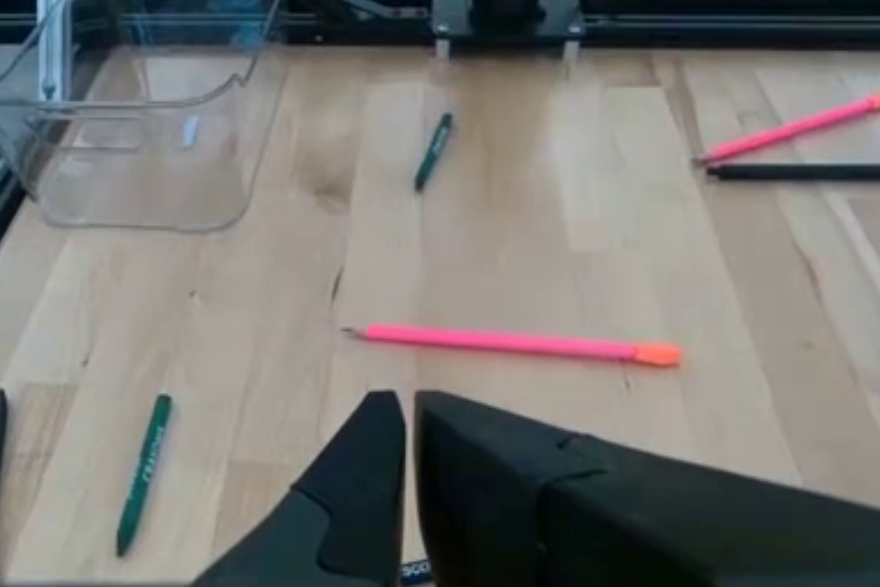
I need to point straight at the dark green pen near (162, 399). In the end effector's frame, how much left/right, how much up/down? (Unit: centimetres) 11.1 centimetres left; 13.9 centimetres down
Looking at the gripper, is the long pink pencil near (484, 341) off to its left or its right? Right
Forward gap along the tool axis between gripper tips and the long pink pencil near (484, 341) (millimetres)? 297 millimetres
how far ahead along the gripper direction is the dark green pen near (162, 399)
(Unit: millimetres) 268 millimetres
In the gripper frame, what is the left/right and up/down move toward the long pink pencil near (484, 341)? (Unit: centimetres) 6.8 centimetres right; 11.7 centimetres down
